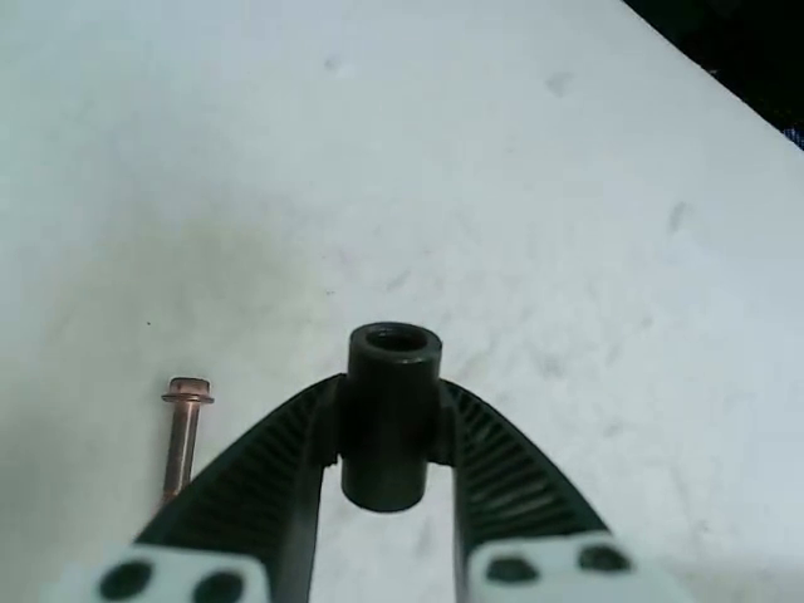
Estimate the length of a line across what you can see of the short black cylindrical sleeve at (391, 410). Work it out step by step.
True size ≈ 4.4 cm
Endpoints: (391, 322), (391, 511)
Apparent size = 511 − 322 = 189 px
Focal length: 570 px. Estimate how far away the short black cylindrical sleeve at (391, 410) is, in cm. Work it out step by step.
Distance from the camera = focal length × true size / apparent size = 570 × 4.4 / 189 = 13.3 cm
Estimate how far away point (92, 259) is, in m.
0.254
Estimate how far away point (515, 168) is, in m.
0.321
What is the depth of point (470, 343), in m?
0.280
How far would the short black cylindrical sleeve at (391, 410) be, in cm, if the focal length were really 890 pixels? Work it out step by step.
Distance from the camera = focal length × true size / apparent size = 890 × 4.4 / 189 = 20.7 cm
